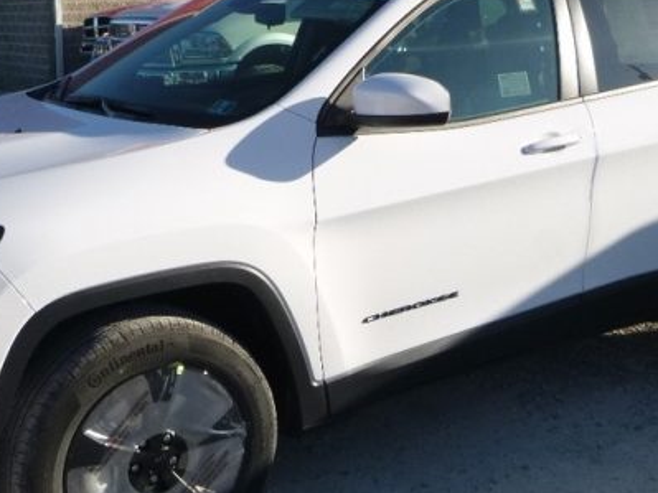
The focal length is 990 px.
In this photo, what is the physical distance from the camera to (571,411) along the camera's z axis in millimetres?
3909

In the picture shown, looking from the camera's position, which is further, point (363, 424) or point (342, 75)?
point (363, 424)

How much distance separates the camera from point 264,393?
2.76 meters

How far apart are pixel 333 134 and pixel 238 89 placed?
41cm

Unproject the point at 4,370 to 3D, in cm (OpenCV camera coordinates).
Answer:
(-77, 29, 232)

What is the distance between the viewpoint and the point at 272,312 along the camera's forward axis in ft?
8.88

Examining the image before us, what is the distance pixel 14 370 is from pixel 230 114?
0.97m

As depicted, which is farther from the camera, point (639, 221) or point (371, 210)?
point (639, 221)

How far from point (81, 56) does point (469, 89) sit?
1335 centimetres

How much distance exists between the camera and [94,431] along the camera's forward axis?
2.52 meters

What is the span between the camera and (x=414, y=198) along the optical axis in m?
2.96

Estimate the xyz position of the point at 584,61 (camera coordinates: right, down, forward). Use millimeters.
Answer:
(887, -647, 3496)

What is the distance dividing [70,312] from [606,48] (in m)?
2.19

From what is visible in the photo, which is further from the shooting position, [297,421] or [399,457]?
[399,457]

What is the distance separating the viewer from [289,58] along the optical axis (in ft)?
10.2

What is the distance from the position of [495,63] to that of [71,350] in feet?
5.61

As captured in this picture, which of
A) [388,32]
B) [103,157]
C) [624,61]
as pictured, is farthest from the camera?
[624,61]

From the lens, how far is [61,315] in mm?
2365

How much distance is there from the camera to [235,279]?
103 inches

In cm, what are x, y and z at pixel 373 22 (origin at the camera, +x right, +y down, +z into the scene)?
(14, -70, 305)

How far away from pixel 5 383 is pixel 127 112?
107 centimetres

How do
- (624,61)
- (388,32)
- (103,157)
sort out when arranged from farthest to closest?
(624,61), (388,32), (103,157)

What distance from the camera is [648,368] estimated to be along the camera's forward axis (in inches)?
171
